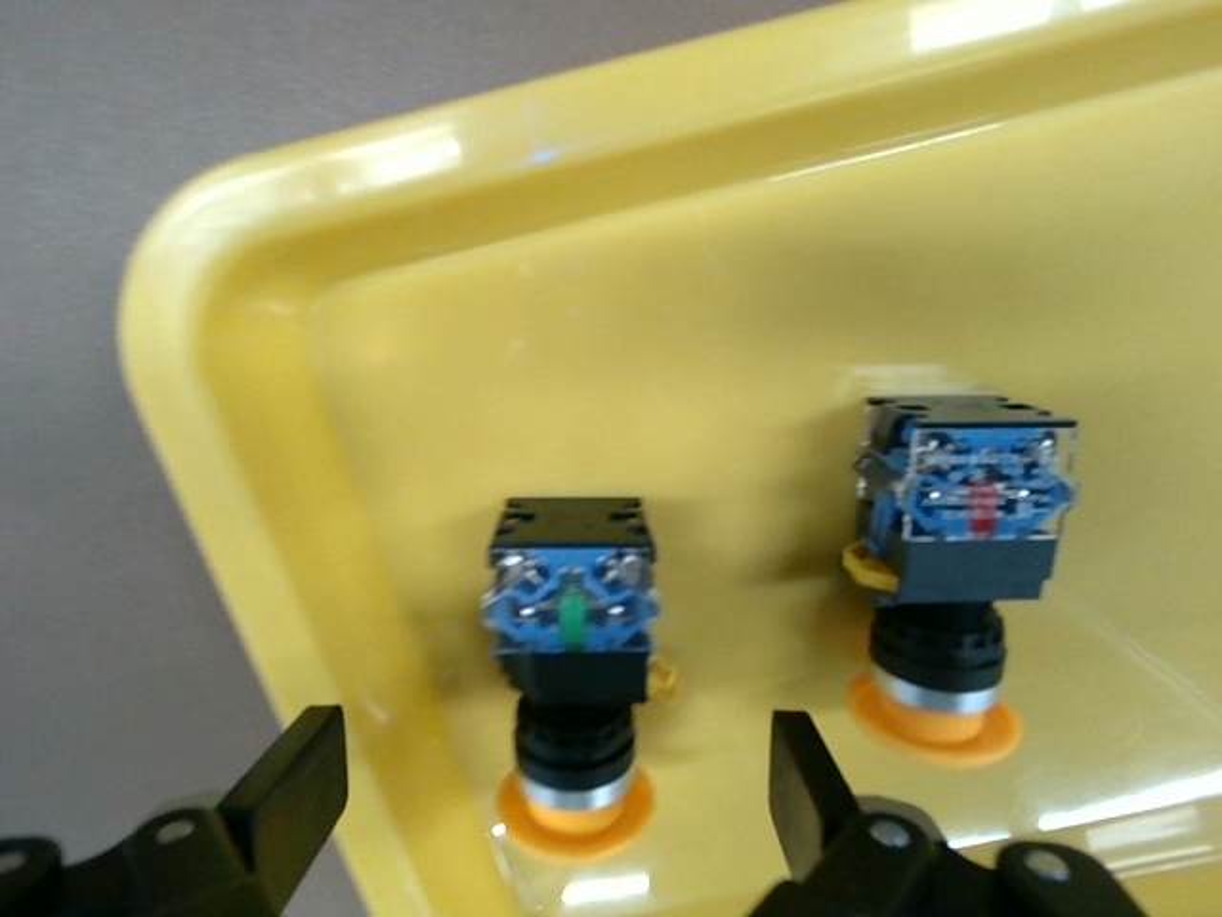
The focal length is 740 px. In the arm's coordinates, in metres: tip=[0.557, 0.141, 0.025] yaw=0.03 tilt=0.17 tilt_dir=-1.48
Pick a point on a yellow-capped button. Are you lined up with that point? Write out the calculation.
Yellow-capped button: at (573, 661)
Spot straight below the gripper: (567, 730)
Error right in the picture ≈ 0.002 m
Error up in the picture ≈ 0.019 m
Picture right, in the arm's axes = (cos(yaw), sin(yaw)) = (cos(0.03), sin(0.03)) = (1.000, 0.030)
Picture up, in the arm's axes = (-sin(yaw), cos(yaw)) = (-0.030, 1.000)
Move = error right × picture right + error up × picture up = 0.002 × (1.000, 0.030) + 0.019 × (-0.030, 1.000) = (0.001, 0.019) m
New position = tip + move = (0.557, 0.141) + (0.001, 0.019) = (0.558, 0.160) m
Length of the move = √(0.001² + 0.019²) = 0.019 m
Lined up (within 0.02 m)? 0.019 < 0.02, so yes
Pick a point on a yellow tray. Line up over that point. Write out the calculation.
Yellow tray: at (766, 247)
Spot straight below the gripper: (567, 730)
Error right in the picture ≈ 0.045 m
Error up in the picture ≈ 0.103 m
Picture right, in the arm's axes = (cos(yaw), sin(yaw)) = (cos(0.03), sin(0.03)) = (1.000, 0.030)
Picture up, in the arm's axes = (-sin(yaw), cos(yaw)) = (-0.030, 1.000)
Move = error right × picture right + error up × picture up = 0.045 × (1.000, 0.030) + 0.103 × (-0.030, 1.000) = (0.042, 0.104) m
New position = tip + move = (0.557, 0.141) + (0.042, 0.104) = (0.599, 0.245) m
Length of the move = √(0.042² + 0.104²) = 0.112 m
Lined up before moving (within 0.02 m)? 0.112 ≥ 0.02, so no
